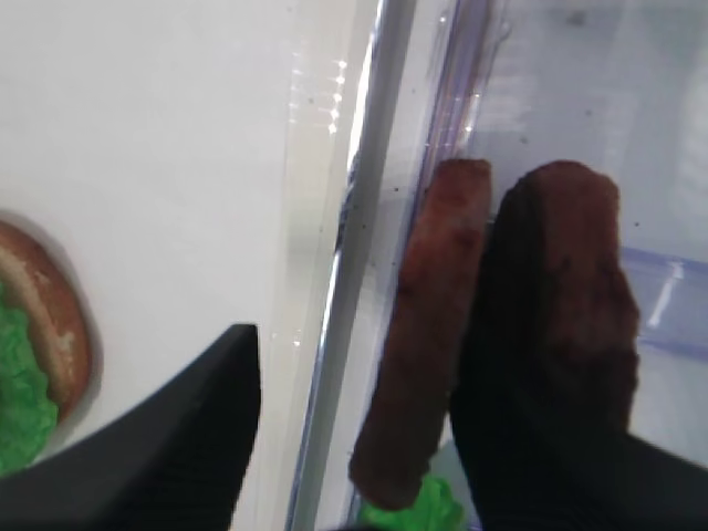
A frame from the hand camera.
Q: How far from the camera would you say the spot at (519,499) is? A rough figure will do. Reply in plain English.
A: Depth: 80 millimeters.
Q: For the spot at (524,82) and the spot at (373,308), which is farther from the camera? Reply in plain English.
A: Farther: the spot at (373,308)
Q: farther from camera: the spot at (518,157) than the spot at (63,264)? Yes or no?
A: No.
